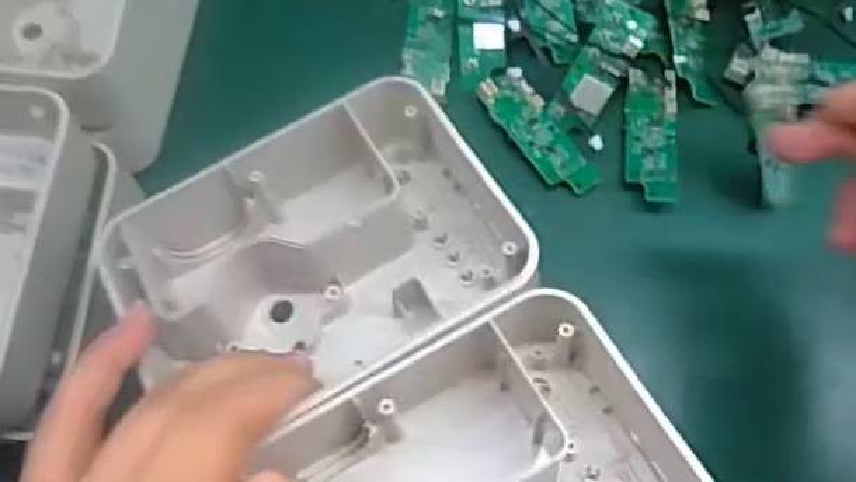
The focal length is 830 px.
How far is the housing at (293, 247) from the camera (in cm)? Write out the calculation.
Opposite edges: (138, 375), (492, 176)
Real size ≈ 14.5 cm
Apparent size = √((492 - 138)² + (375 - 176)²) = 406 px
Distance from the camera = focal length · real size / apparent size = 830 · 14.5 / 406 = 29.6 cm
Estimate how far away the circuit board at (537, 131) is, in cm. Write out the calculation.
Opposite edges: (493, 74), (582, 194)
Real size ≈ 7.1 cm
Apparent size = √((582 - 493)² + (194 - 74)²) = 149 px
Distance from the camera = focal length · real size / apparent size = 830 · 7.1 / 149 = 39.6 cm
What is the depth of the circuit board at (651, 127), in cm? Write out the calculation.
Opposite edges: (652, 72), (651, 203)
Real size ≈ 6.2 cm
Apparent size = √((652 - 651)² + (203 - 72)²) = 131 px
Distance from the camera = focal length · real size / apparent size = 830 · 6.2 / 131 = 39.3 cm
